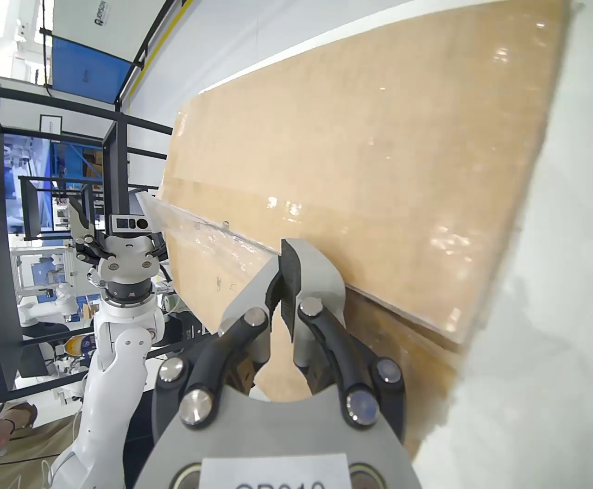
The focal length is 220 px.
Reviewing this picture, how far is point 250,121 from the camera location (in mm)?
181

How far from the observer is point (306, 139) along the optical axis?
145 millimetres

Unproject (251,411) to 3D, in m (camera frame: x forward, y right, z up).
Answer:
(0.062, -0.011, -0.047)

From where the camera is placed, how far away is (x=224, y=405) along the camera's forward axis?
0.206 feet

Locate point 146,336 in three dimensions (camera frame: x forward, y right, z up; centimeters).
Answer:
(35.2, -22.8, -14.8)

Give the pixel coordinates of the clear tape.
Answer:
[208,231]

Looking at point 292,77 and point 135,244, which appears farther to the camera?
point 135,244

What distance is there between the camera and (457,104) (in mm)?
91

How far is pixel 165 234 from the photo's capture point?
12.14 inches

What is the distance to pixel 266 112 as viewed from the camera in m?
0.169

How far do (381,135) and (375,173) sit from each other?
20mm

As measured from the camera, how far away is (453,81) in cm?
9.2

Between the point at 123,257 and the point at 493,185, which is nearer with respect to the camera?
the point at 493,185

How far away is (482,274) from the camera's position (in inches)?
3.44

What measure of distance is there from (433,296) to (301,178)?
100mm

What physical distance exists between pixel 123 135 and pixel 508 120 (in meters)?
0.810

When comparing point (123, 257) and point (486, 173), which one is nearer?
point (486, 173)

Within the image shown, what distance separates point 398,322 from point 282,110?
0.155 meters
